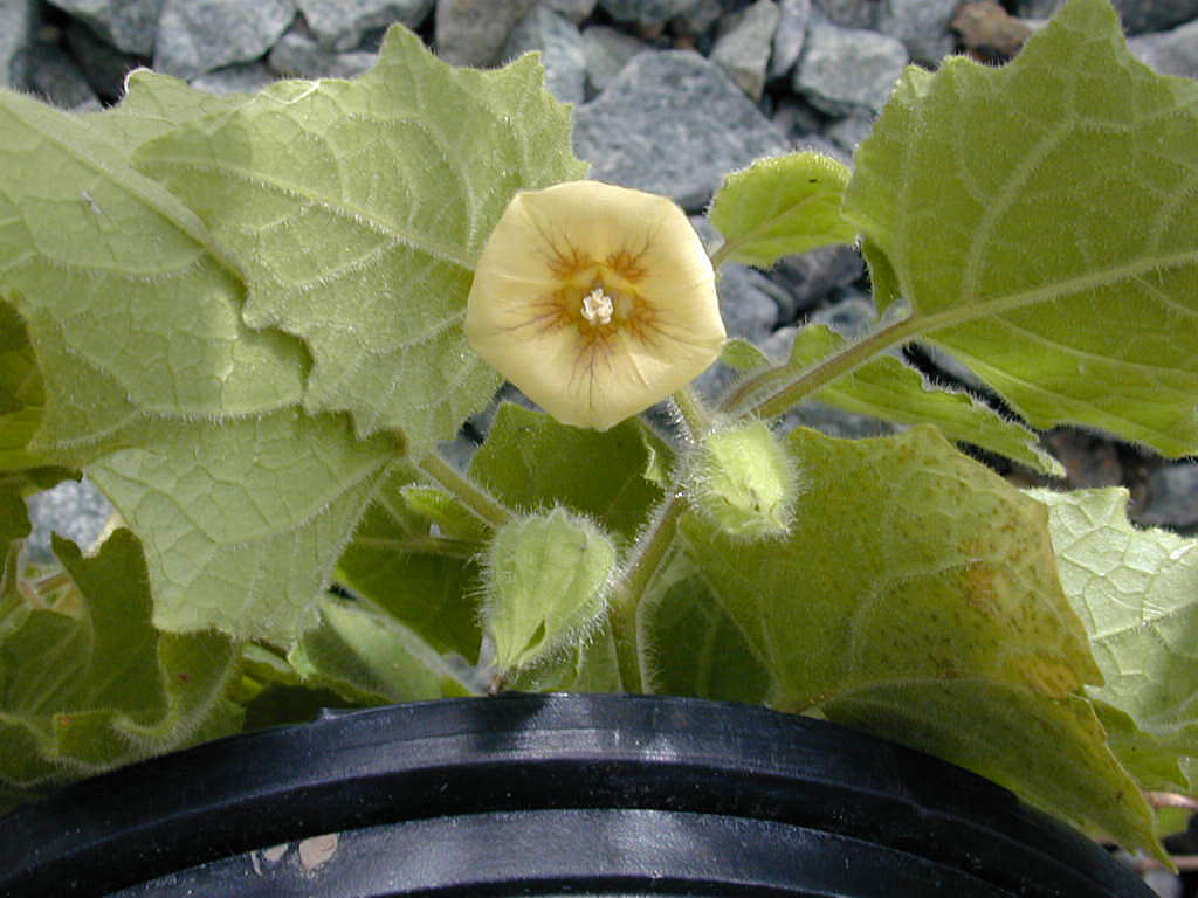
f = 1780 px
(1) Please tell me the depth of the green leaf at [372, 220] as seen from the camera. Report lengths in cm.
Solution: ~16.3 cm
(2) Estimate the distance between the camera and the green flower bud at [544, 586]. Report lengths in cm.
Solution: ~16.6 cm
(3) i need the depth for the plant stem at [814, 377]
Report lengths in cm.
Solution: ~18.5 cm
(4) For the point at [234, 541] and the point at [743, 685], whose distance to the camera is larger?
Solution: The point at [743, 685]
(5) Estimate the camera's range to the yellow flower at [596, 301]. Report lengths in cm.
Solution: ~17.7 cm
